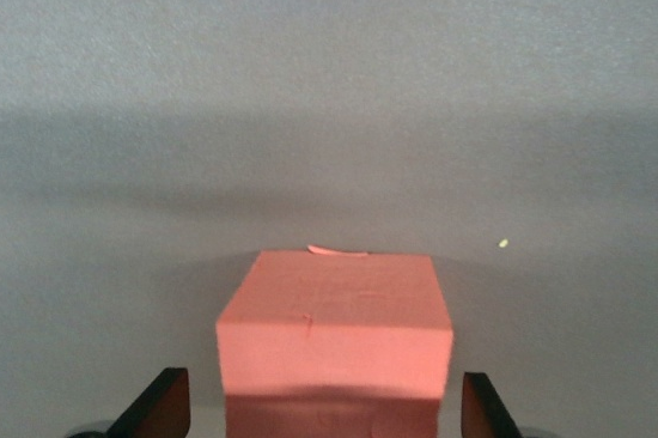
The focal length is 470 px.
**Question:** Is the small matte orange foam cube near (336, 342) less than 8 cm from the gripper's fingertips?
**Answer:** yes

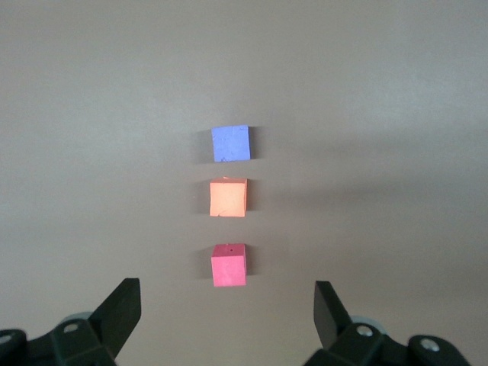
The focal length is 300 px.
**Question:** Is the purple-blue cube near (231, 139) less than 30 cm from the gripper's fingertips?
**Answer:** no

